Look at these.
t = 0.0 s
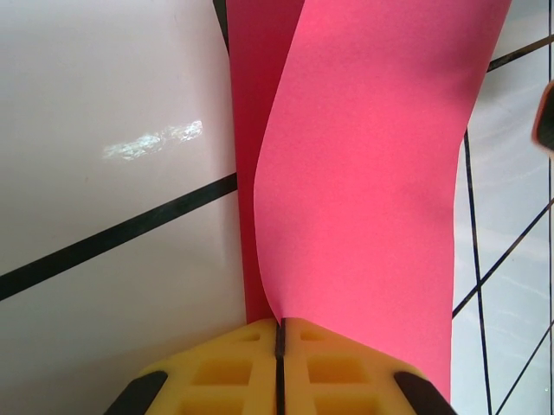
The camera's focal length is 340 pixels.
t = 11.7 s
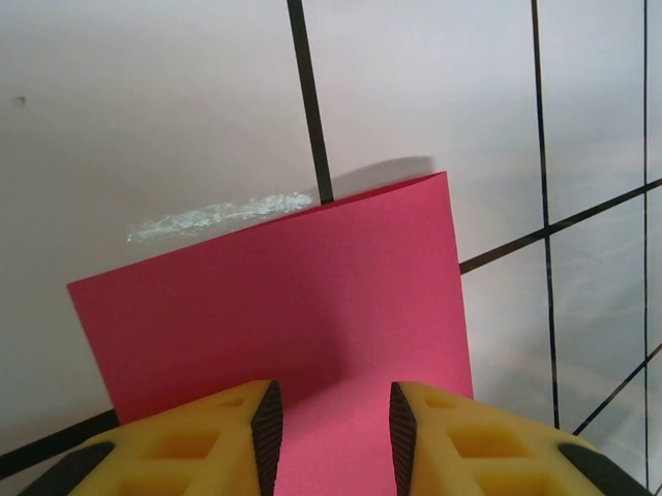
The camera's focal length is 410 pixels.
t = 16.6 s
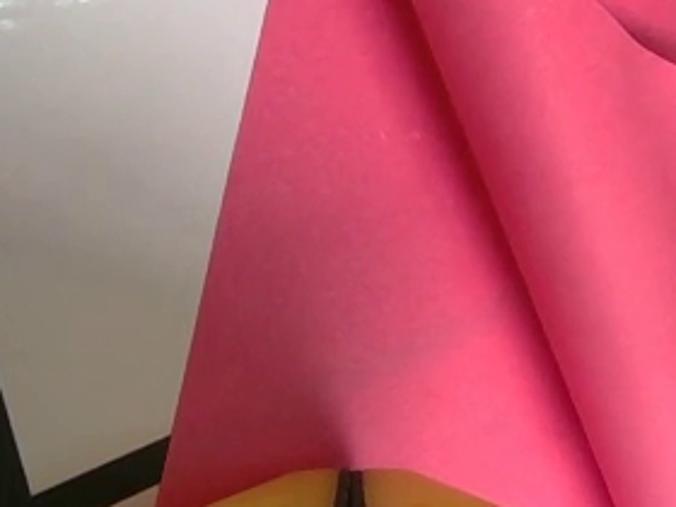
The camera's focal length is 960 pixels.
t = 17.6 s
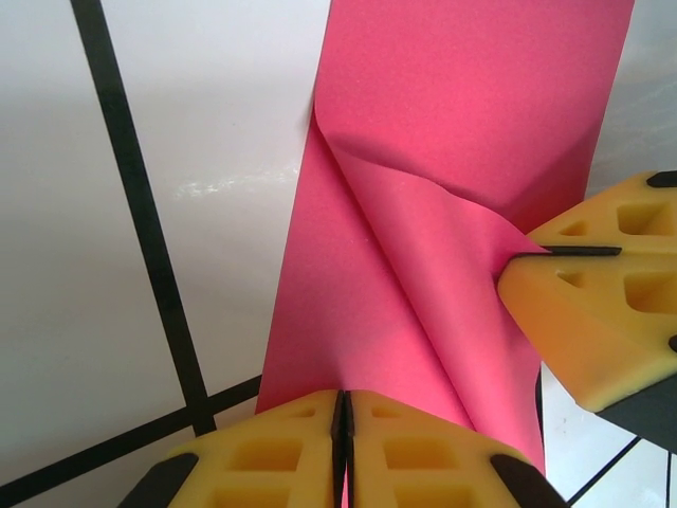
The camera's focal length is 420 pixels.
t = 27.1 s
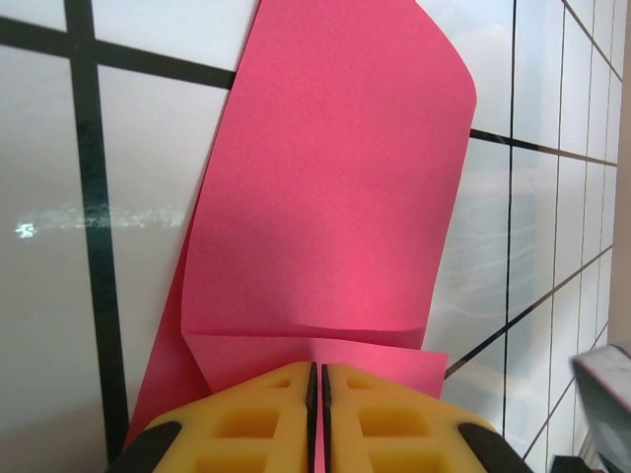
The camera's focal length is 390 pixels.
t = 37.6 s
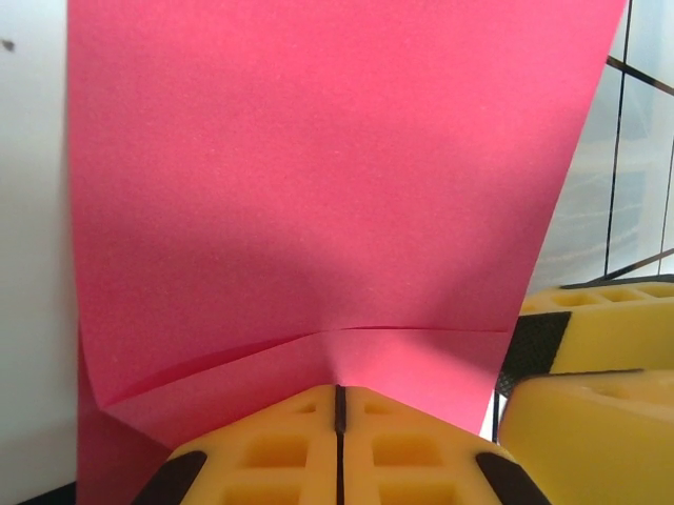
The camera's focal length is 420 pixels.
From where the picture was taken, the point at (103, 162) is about 6.3 cm away.
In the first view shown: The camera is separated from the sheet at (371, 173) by 10.7 cm.
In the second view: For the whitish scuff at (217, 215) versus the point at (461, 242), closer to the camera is the whitish scuff at (217, 215).
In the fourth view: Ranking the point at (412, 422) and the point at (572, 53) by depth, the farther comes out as the point at (572, 53).
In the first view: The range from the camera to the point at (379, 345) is 12.1 cm.
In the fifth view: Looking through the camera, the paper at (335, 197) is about 10.6 cm away.
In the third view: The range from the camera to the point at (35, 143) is 7.3 cm.
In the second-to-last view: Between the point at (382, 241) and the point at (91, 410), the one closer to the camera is the point at (91, 410).
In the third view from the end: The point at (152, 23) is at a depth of 6.5 cm.
